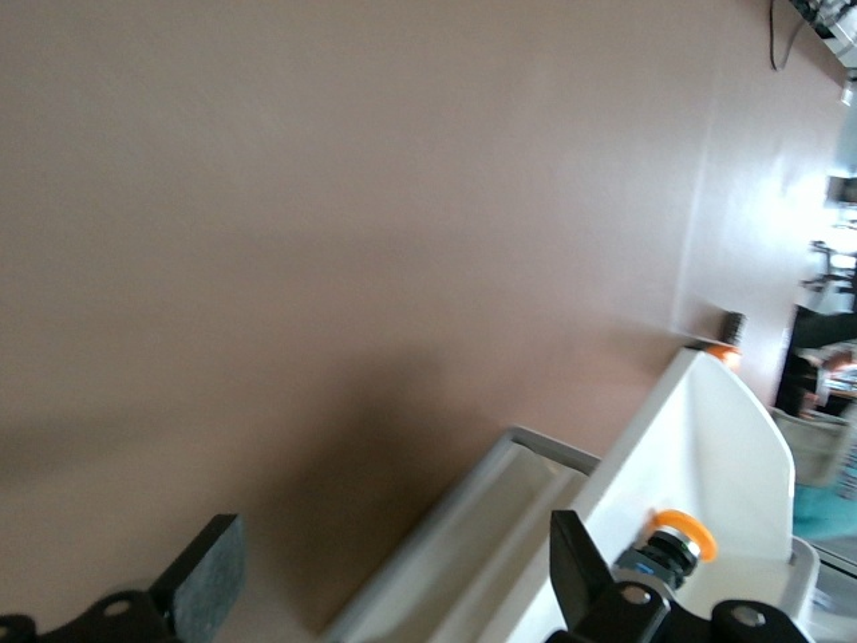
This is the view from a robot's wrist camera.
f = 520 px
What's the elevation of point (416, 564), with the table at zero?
3.5 centimetres
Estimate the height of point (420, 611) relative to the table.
6.4 centimetres
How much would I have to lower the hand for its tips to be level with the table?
21.3 centimetres
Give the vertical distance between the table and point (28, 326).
0.0 centimetres
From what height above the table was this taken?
31.7 centimetres
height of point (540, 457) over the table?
5.8 centimetres
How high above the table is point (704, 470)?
21.1 centimetres
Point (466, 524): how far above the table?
4.5 centimetres
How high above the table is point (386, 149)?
0.0 centimetres
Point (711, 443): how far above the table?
21.3 centimetres
